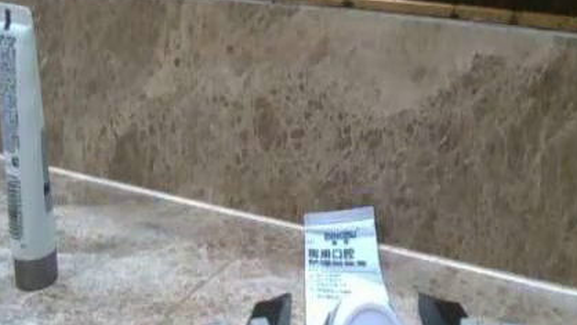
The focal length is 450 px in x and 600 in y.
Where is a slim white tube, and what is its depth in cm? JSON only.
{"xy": [20, 144], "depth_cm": 23.3}
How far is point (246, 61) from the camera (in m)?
0.328
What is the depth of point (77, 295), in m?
0.250
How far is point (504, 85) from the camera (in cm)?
27.9
